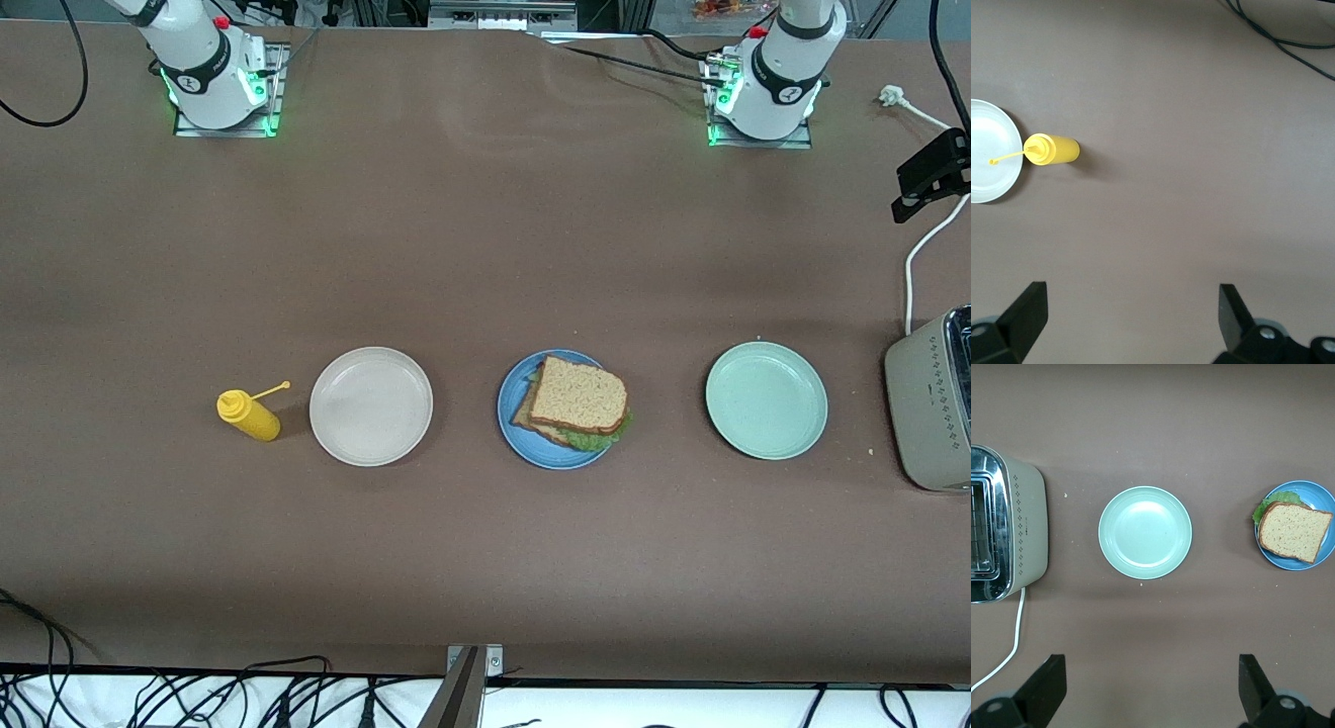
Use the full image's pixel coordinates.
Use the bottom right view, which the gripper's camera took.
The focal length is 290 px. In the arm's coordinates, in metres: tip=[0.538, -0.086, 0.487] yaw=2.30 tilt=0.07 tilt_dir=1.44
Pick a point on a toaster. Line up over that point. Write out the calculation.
Toaster: at (984, 522)
Spot straight below the gripper: (1157, 546)
Error right in the image ≈ -0.283 m
Error up in the image ≈ 0.068 m
Image right, in the arm's axes = (cos(yaw), sin(yaw)) = (cos(2.30), sin(2.30)) = (-0.666, 0.746)
Image up, in the arm's axes = (-sin(yaw), cos(yaw)) = (-0.746, -0.666)
Move = error right × image right + error up × image up = -0.283 × (-0.666, 0.746) + 0.068 × (-0.746, -0.666) = (0.138, -0.256) m
New position = tip + move = (0.538, -0.086) + (0.138, -0.256) = (0.676, -0.342) m
Length of the move = √(0.138² + (-0.256)²) = 0.291 m
Lined up before moving (within 0.02 m)? 0.291 ≥ 0.02, so no
